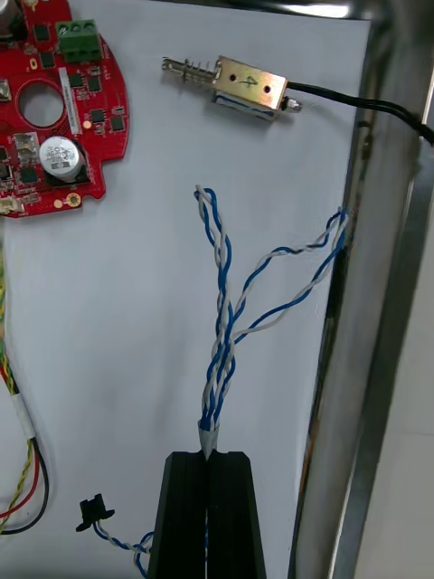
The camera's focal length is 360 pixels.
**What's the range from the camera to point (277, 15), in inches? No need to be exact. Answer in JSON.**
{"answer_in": 6}

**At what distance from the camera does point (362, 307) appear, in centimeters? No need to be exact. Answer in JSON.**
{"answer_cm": 16}

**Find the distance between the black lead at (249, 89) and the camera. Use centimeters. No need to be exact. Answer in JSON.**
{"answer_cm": 14}

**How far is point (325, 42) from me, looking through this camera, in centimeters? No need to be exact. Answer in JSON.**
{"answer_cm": 15}

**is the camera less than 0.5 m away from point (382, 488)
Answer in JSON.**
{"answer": true}

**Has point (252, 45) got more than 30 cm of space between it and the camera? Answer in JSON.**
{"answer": false}

